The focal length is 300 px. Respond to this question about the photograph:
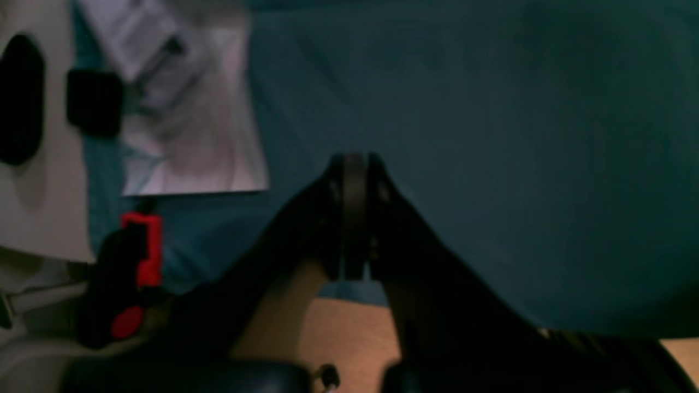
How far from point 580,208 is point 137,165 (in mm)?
284

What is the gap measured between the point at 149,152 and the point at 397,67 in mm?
185

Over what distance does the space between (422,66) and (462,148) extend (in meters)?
0.048

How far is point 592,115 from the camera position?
0.136m

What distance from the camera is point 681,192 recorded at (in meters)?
0.131

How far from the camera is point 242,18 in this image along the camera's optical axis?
0.177 metres

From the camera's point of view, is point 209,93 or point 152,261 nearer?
point 209,93

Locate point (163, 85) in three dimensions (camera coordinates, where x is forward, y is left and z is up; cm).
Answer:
(17.6, 11.5, 6.8)

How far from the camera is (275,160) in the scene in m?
0.188

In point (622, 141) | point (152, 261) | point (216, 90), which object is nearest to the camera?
point (622, 141)

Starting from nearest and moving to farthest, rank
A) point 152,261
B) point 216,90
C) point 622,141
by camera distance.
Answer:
point 622,141 → point 216,90 → point 152,261

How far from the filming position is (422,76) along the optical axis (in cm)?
15.5

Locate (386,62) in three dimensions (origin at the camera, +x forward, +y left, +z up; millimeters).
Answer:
(159, -17, 74)

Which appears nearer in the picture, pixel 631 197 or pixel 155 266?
pixel 631 197

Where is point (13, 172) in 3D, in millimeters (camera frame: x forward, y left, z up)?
(272, 322, 26)

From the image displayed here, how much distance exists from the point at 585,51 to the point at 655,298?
0.122 meters

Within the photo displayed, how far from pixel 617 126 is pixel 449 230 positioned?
9.0cm

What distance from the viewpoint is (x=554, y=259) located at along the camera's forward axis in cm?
15.0

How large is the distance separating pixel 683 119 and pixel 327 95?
167 mm

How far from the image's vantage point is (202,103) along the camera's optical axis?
0.189 meters

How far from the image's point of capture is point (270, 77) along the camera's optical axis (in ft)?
0.590

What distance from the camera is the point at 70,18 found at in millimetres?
220

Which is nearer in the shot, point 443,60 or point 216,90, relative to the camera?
point 443,60
